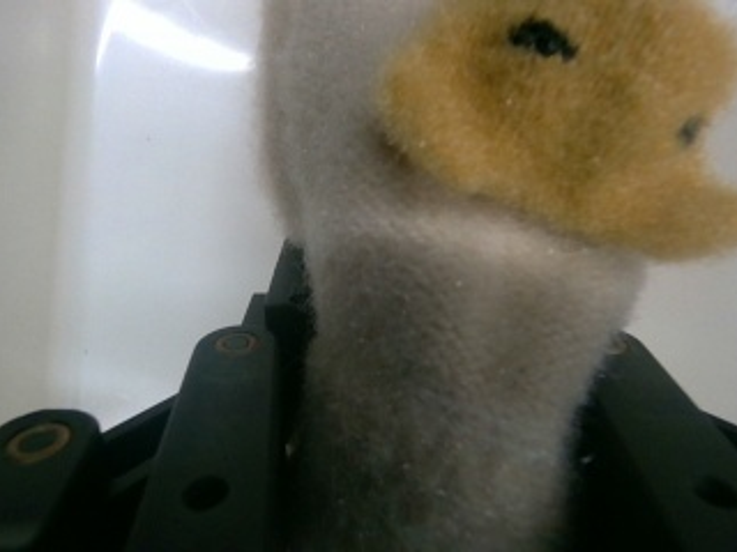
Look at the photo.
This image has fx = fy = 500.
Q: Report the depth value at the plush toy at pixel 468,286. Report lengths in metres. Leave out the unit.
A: 0.06
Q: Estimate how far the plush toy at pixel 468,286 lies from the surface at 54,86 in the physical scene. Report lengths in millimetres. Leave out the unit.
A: 147
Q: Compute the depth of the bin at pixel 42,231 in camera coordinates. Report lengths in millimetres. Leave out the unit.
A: 146
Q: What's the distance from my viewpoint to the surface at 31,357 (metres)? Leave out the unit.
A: 0.15
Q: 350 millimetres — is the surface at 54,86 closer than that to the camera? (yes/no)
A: yes
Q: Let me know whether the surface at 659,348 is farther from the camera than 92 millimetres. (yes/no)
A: yes
